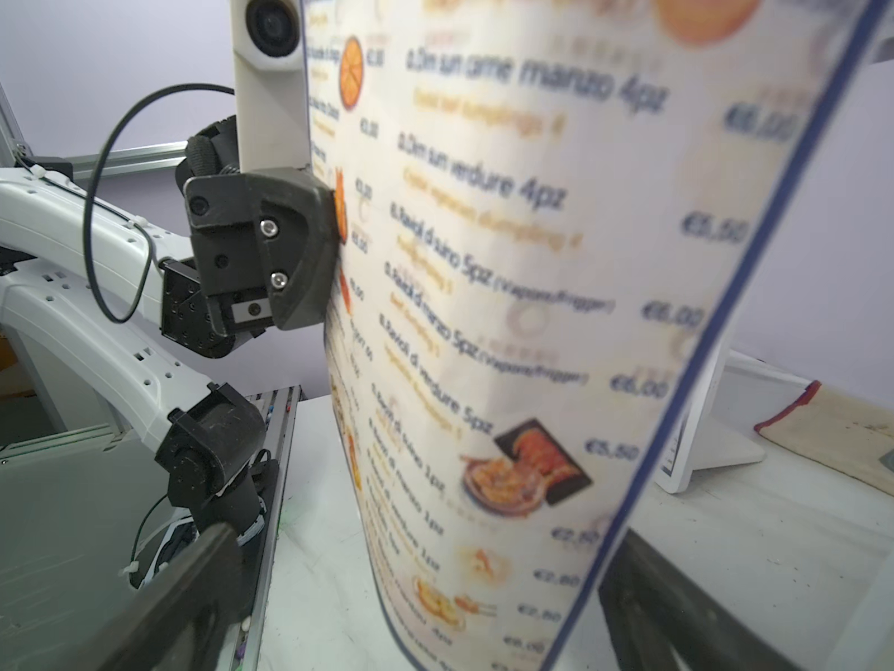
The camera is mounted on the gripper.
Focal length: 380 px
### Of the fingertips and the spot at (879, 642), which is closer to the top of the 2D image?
the fingertips

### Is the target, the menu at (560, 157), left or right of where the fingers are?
right

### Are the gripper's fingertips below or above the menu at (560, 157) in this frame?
below

